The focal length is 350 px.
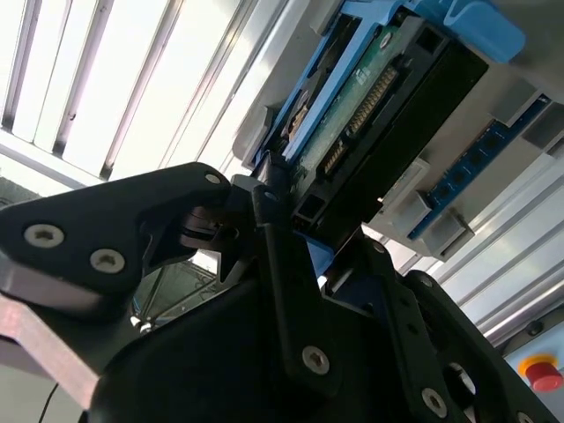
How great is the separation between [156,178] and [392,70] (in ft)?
0.232

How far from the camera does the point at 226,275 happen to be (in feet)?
0.347

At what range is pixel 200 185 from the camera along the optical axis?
0.101m

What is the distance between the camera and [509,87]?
0.779ft

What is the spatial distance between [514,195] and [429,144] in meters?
0.099

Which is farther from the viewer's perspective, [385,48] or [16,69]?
[16,69]

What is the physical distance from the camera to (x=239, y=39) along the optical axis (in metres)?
0.238

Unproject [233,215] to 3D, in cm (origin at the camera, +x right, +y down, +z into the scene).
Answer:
(-1.4, 0.2, 10.7)

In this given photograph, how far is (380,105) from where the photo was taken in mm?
98

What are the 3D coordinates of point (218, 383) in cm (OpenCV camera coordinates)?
(-1.1, 3.0, 6.0)

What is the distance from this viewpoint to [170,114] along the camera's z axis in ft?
0.876

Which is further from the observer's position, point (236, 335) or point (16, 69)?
point (16, 69)

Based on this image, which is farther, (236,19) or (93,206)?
(236,19)

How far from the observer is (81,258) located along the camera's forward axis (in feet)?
0.214

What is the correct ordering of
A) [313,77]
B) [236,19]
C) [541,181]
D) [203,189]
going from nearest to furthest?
[203,189], [313,77], [236,19], [541,181]

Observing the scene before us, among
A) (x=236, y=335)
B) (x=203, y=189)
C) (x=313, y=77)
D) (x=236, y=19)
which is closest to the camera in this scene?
(x=236, y=335)

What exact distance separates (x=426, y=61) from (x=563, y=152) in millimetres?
219

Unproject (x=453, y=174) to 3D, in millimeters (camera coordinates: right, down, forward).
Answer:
(133, -28, 268)

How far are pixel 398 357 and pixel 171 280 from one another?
1.458 m

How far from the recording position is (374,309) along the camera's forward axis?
3.77 inches

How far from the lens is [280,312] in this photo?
0.071 metres

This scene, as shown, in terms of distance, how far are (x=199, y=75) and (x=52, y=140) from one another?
13.6 centimetres
